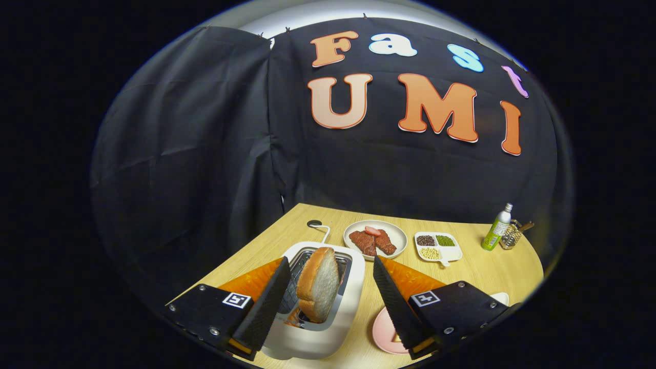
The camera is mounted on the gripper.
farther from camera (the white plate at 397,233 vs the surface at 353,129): the surface at 353,129
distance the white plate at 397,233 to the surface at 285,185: 71 cm
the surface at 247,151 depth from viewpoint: 76 cm
